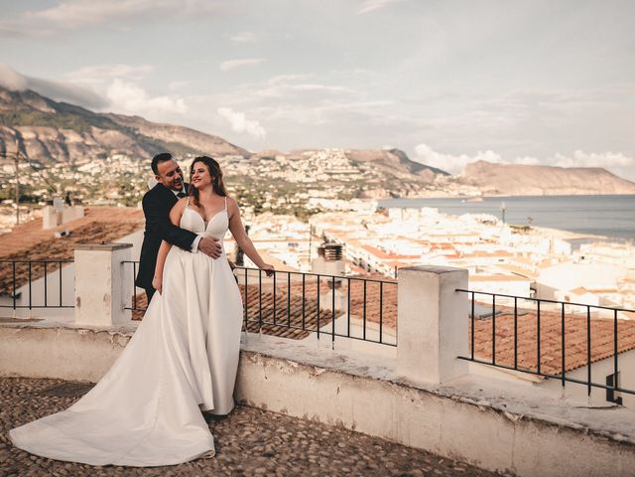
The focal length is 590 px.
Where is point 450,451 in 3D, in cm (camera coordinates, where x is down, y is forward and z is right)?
(134, 373, 84)

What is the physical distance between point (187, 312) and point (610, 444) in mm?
2804

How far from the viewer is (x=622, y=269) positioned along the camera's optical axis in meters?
41.0

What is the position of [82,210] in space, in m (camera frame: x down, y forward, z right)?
(-1.30, 27.28, -10.80)

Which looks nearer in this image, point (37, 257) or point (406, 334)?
point (406, 334)

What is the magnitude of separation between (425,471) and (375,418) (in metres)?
0.57

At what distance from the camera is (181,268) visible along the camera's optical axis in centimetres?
431

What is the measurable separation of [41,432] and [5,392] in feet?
5.07

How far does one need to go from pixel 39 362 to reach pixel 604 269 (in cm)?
3783

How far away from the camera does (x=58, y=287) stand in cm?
1781

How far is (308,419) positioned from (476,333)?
9.24m

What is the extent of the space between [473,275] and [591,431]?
2985 cm

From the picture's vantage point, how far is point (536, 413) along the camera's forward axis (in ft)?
11.1

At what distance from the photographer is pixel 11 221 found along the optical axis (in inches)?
2023

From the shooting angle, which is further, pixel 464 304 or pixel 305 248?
pixel 305 248

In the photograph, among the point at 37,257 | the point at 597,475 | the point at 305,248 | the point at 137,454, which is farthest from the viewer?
the point at 305,248

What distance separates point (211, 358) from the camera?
171 inches

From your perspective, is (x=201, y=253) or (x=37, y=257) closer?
(x=201, y=253)

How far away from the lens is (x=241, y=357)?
4836mm

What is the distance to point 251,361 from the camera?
4.77m

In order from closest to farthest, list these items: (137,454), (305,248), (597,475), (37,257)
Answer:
(597,475), (137,454), (37,257), (305,248)

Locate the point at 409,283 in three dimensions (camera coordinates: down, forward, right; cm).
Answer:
(30, 397, 61)

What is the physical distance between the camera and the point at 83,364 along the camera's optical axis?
553cm
